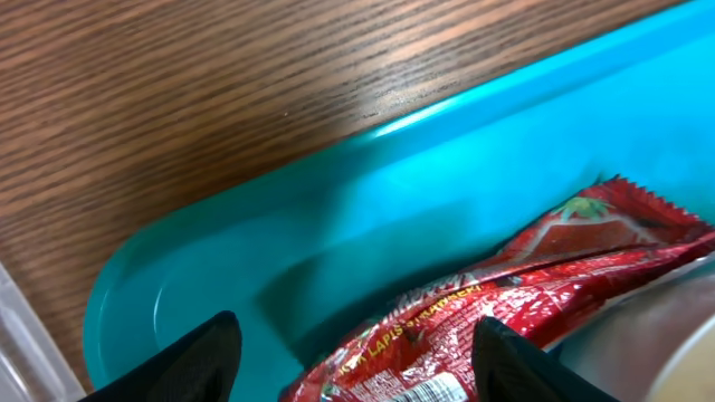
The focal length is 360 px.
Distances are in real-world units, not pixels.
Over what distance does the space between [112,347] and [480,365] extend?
121 mm

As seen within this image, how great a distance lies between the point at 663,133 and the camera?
0.13 metres

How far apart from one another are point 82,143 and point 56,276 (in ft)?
0.16

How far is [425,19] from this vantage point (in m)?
0.12

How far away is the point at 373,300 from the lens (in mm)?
138

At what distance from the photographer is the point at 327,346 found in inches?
5.51

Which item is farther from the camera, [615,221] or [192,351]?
[615,221]

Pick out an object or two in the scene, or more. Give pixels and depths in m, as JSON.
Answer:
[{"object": "wrapper", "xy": [525, 295], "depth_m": 0.125}]

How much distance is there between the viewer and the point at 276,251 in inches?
5.18

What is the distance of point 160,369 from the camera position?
0.06 m

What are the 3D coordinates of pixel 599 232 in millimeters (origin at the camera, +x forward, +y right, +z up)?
(130, 86, -11)

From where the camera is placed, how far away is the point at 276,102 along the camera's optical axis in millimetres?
125

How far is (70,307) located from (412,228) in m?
0.13

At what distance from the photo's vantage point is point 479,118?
0.13 metres

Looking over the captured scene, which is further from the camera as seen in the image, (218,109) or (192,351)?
(218,109)

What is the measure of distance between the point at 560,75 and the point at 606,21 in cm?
2.8

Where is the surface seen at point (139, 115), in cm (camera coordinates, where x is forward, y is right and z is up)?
(12.2, -7.5, 2.9)

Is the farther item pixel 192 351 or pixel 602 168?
pixel 602 168
